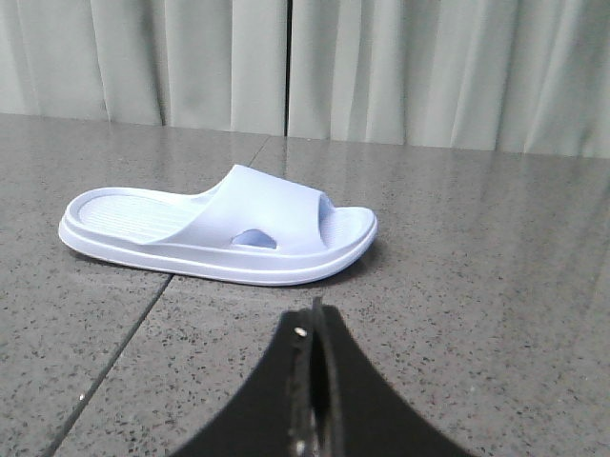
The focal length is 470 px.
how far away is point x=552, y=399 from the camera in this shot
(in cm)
The camera is 24.1 cm from point x=552, y=399.
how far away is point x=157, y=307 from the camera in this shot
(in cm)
The camera is 29.8 cm from point x=157, y=307.
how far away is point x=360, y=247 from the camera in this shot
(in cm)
The camera is 34.2 cm from point x=360, y=247.
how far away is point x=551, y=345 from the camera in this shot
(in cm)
The camera is 28.3 cm from point x=551, y=345.
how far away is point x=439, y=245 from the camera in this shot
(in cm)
The camera is 40.6 cm from point x=439, y=245.
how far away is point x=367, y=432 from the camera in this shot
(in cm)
The camera is 6.5 cm from point x=367, y=432.
